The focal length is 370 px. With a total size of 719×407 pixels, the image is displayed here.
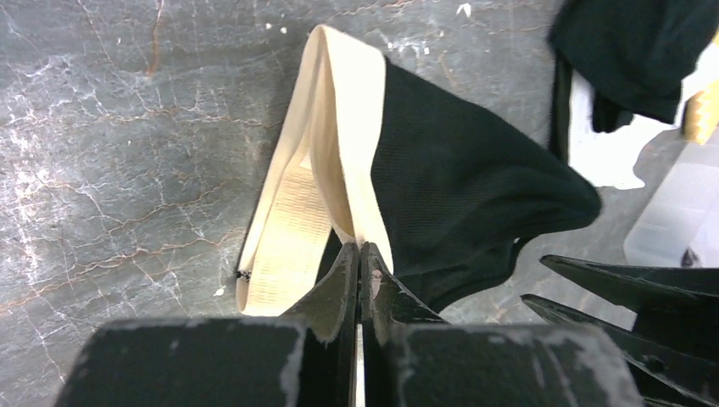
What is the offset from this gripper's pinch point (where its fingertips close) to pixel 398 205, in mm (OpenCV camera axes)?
(21, -18, 62)

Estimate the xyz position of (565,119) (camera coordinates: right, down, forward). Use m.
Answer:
(0.167, -0.071, 0.304)

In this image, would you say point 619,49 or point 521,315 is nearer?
point 619,49

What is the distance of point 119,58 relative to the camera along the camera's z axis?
0.14 metres

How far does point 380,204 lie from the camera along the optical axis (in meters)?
0.21

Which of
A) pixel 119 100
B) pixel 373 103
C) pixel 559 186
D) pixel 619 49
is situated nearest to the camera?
pixel 119 100

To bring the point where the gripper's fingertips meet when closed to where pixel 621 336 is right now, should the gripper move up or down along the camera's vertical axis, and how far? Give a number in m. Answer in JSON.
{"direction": "down", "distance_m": 0.060}

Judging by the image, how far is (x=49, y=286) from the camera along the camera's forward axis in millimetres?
146

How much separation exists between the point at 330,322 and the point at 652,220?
1.702 feet

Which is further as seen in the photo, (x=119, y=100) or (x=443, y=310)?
(x=443, y=310)

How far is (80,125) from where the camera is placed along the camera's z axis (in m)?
0.14

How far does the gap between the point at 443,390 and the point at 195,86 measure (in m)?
0.17

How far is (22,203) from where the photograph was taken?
136mm

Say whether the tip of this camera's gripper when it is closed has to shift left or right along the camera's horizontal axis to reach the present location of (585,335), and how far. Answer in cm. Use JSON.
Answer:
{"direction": "right", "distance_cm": 2.2}

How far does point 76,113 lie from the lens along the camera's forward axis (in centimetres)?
13.9

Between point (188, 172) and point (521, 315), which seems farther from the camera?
point (521, 315)

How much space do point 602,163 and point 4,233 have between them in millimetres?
436

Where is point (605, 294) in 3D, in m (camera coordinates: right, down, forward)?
(0.171, 0.064, 0.258)

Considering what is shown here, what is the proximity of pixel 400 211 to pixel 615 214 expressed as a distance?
334 millimetres

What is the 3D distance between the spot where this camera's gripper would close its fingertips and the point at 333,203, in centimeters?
2.2

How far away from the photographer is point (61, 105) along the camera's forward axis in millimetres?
136

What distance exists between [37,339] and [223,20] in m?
0.15

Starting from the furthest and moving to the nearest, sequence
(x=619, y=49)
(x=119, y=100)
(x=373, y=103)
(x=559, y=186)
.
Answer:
1. (x=619, y=49)
2. (x=559, y=186)
3. (x=373, y=103)
4. (x=119, y=100)

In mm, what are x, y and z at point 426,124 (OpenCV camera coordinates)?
(35, -47, 214)

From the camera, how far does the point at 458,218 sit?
230 millimetres

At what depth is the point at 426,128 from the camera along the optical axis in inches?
8.42

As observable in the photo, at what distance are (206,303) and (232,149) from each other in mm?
78
